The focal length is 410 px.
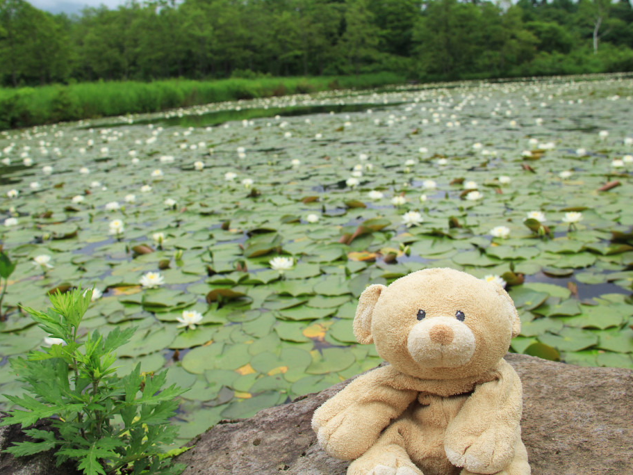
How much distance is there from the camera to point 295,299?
206 centimetres

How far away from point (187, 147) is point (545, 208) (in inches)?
213

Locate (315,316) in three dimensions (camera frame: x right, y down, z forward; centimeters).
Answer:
(-1, 36, 190)

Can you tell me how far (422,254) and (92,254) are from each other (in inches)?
83.1

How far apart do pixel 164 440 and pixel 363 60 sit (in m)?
39.8

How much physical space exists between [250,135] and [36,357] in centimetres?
719

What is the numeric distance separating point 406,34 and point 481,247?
42.8 metres

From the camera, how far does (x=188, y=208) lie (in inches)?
140

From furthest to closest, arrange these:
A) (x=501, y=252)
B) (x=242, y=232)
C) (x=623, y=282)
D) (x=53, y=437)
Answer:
(x=242, y=232) > (x=501, y=252) > (x=623, y=282) > (x=53, y=437)

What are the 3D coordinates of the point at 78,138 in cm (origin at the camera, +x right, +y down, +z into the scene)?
(-495, -207, 866)

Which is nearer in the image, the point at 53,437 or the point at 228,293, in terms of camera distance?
the point at 53,437

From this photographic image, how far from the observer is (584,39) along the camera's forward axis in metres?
40.1

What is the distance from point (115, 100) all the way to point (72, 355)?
50.7 feet

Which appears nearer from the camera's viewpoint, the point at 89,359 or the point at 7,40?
the point at 89,359

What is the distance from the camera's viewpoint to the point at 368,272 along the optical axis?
2197 mm

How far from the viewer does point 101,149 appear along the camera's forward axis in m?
6.44

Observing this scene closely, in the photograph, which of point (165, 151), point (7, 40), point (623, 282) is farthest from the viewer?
point (7, 40)

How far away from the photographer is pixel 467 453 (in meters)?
0.66

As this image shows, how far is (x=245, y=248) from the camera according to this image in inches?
103

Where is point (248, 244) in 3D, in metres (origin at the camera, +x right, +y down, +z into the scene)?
(-0.43, 0.04, 2.64)

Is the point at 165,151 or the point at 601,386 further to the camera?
the point at 165,151

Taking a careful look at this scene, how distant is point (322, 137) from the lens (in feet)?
23.2

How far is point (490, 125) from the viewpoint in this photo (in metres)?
7.10
